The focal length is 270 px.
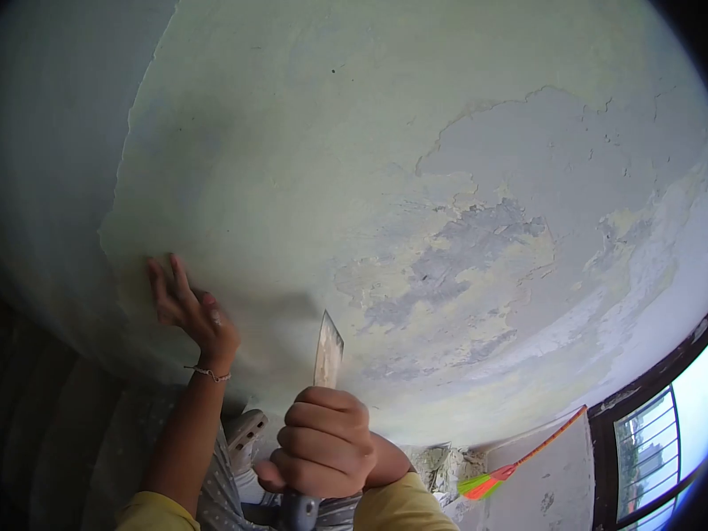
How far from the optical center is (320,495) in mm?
127

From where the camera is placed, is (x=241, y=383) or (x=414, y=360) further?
(x=241, y=383)

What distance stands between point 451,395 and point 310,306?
0.359 m

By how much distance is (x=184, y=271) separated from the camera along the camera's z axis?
0.271 m

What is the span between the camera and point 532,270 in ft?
0.786

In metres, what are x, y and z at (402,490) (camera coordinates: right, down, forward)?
(0.072, 0.294, 0.265)

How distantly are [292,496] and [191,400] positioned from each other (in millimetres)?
274

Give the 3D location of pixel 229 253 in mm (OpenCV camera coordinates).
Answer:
(-126, -13, 257)

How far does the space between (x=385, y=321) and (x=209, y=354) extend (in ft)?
0.798

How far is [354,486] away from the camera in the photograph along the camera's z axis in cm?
13.9

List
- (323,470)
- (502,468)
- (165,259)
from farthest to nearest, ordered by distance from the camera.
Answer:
1. (502,468)
2. (165,259)
3. (323,470)

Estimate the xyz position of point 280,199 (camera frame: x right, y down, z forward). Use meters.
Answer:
(-0.059, -0.055, 0.212)

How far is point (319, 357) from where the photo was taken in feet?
0.719

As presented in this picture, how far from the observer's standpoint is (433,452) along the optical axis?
78.2cm

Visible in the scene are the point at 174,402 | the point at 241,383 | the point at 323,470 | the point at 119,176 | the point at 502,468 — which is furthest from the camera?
the point at 502,468

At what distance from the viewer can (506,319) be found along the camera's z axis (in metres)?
0.295

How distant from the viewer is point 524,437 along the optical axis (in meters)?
0.824

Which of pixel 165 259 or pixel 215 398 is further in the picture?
pixel 215 398

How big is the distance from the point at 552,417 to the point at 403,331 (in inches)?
36.82

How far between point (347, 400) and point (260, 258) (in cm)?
16.0

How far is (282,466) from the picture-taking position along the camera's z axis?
12.8 centimetres

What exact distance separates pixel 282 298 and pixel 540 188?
284 millimetres

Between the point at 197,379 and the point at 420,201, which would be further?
the point at 197,379
